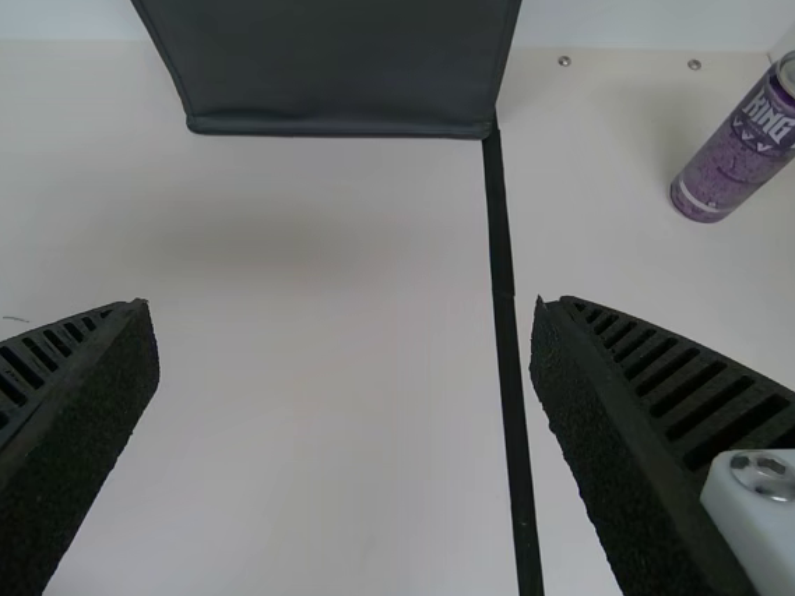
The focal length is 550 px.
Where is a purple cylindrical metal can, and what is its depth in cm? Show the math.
Pixel: (781, 115)
Opposite edges: (731, 113), (788, 162)
Size in pixels = √((788 − 731)² + (162 − 113)²) = 75 px
Real size ≈ 5.6 cm
Depth = focal length × real size / size in pixels = 550 × 5.6 / 75 = 41.1 cm
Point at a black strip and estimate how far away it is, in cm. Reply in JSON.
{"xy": [530, 578], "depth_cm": 37.9}
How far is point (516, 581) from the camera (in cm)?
37.9
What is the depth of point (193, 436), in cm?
41.7
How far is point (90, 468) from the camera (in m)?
0.086
